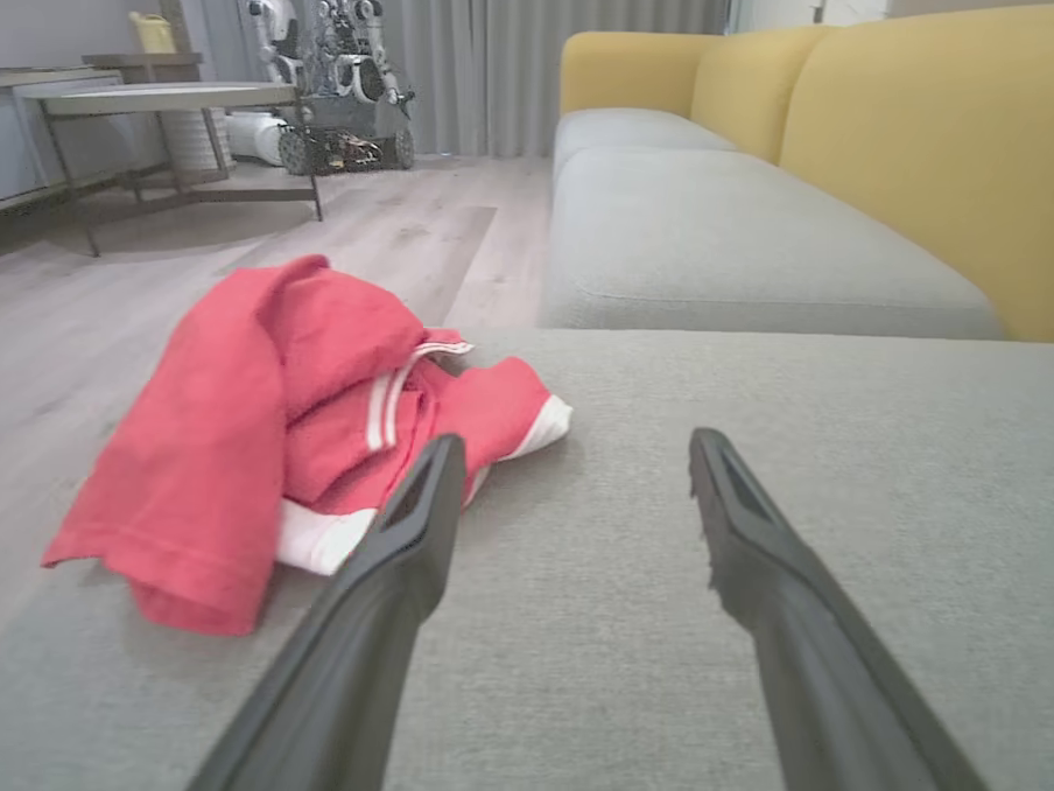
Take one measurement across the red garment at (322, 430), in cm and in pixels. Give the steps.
Real size ≈ 18.6 cm
Endpoints: (202, 632), (399, 301)
Apparent size = √((399 - 202)² + (632 - 301)²) = 385 px
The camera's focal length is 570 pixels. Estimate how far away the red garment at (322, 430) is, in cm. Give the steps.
Depth = focal length × real size / apparent size = 570 × 18.6 / 385 = 27.5 cm
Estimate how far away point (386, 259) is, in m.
1.78
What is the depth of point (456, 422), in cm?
30.5
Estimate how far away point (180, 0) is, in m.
2.89
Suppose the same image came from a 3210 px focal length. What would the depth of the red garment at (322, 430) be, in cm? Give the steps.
Depth = focal length × real size / apparent size = 3210 × 18.6 / 385 = 155.1 cm
